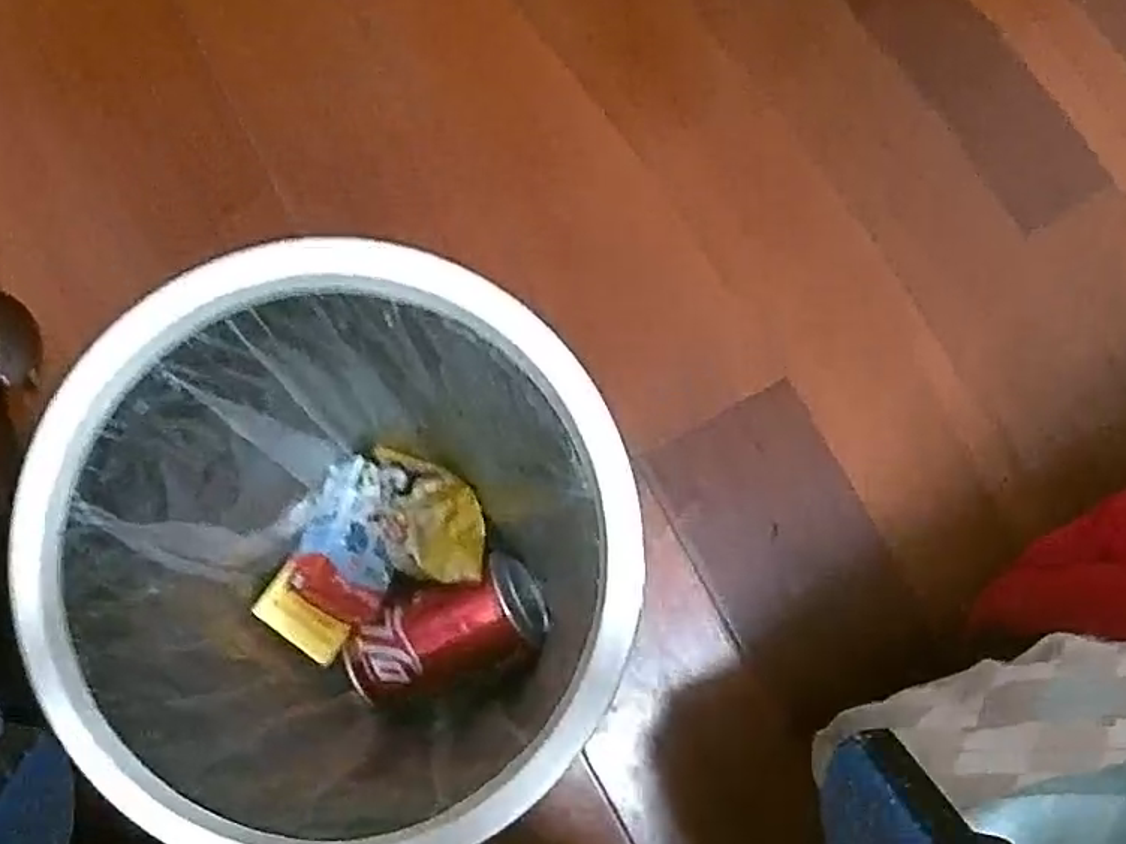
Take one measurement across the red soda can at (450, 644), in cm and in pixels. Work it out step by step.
True size ≈ 5.8 cm
Edge pixels: (425, 586), (465, 678)
Size in the image = √((465 - 425)² + (678 - 586)²) = 100 px
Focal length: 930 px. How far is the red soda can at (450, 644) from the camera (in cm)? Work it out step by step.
Distance = focal length × true size / size in the image = 930 × 5.8 / 100 = 53.9 cm
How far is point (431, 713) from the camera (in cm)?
53.9
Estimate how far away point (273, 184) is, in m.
0.686
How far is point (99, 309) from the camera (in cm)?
68.8
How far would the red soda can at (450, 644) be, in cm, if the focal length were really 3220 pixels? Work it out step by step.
Distance = focal length × true size / size in the image = 3220 × 5.8 / 100 = 186.8 cm
